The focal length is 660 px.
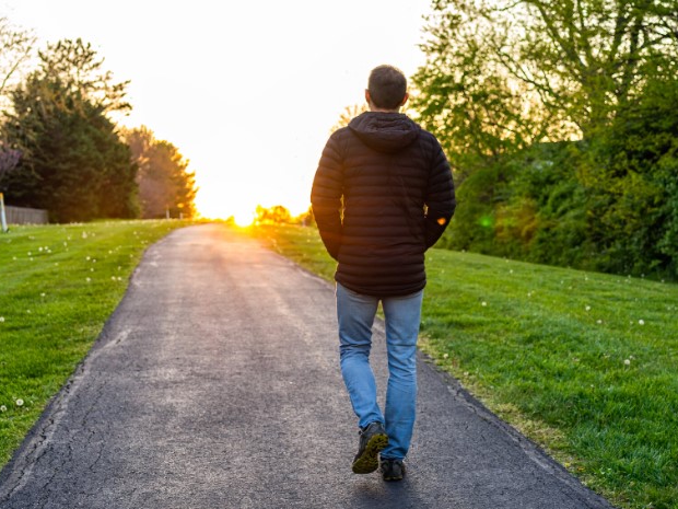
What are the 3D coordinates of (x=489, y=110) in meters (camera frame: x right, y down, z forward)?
(5.84, -5.60, 25.40)

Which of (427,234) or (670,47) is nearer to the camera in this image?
(427,234)

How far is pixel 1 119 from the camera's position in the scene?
3966 centimetres

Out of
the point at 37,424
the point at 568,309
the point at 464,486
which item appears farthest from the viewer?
the point at 568,309

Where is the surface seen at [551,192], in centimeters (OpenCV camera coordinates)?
(764, -224, 2346)

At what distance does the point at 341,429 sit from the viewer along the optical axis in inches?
188

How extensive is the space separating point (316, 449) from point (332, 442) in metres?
0.16

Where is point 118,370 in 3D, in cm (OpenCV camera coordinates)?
(-211, 111, 633)

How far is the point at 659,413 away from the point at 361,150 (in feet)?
10.6

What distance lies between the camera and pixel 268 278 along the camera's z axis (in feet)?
42.3

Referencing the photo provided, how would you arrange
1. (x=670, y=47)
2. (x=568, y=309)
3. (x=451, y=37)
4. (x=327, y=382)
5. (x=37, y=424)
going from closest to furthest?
(x=37, y=424) → (x=327, y=382) → (x=568, y=309) → (x=670, y=47) → (x=451, y=37)

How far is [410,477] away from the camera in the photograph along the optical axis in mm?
3951

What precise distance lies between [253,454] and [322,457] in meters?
0.45

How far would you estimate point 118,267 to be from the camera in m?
13.7

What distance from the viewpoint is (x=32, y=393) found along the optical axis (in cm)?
559

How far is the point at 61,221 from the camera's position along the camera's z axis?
164ft

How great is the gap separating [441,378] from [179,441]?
268 centimetres

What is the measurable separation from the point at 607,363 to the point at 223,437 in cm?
395

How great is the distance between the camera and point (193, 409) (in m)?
5.21

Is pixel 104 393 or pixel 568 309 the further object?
pixel 568 309

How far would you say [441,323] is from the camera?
340 inches

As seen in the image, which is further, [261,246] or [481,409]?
[261,246]

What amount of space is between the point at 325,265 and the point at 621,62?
380 inches
